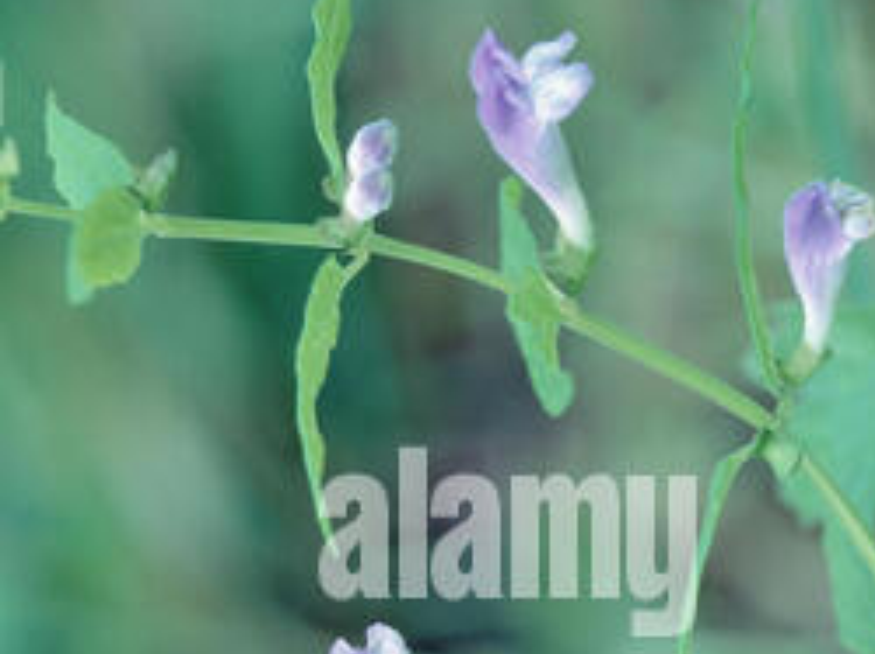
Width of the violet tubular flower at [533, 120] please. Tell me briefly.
It measures about 1.0 centimeters.
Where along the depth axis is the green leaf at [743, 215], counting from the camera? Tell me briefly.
Somewhere near 27.4 centimeters.
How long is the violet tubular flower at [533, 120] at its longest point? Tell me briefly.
Approximately 2.1 centimeters.
